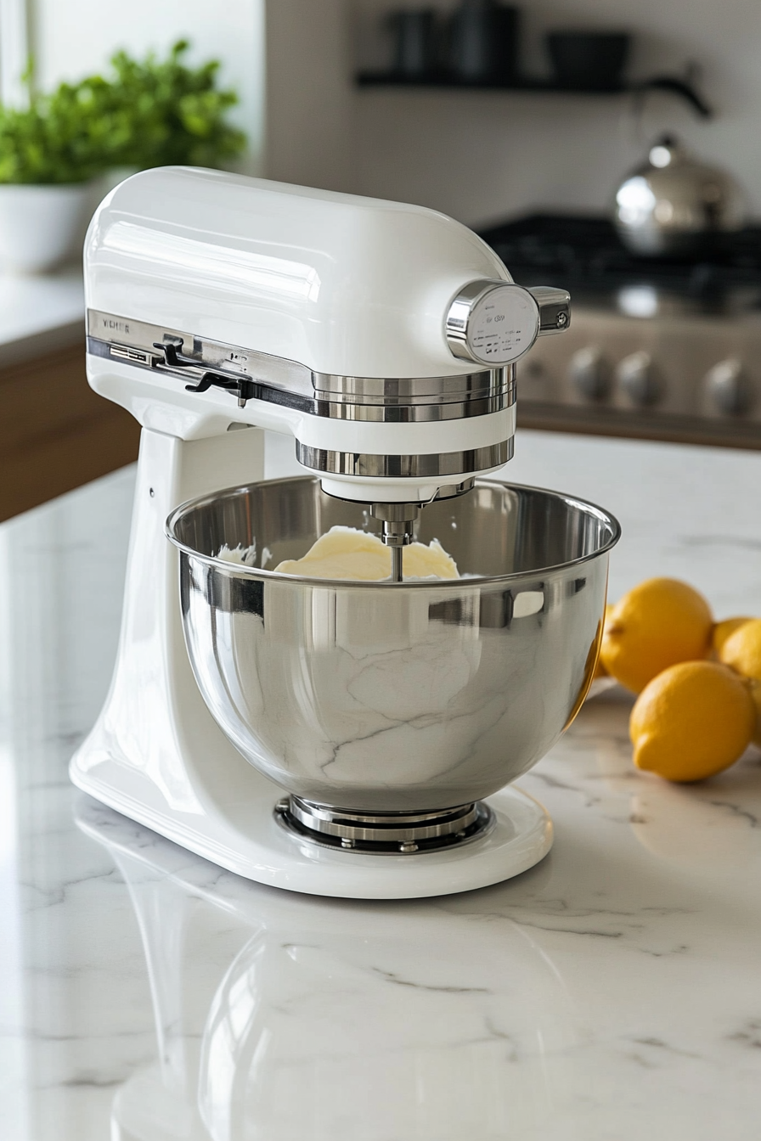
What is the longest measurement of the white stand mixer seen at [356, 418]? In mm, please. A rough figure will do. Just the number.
364

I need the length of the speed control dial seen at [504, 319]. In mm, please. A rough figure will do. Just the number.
62

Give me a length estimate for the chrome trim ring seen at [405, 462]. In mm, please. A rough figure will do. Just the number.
106

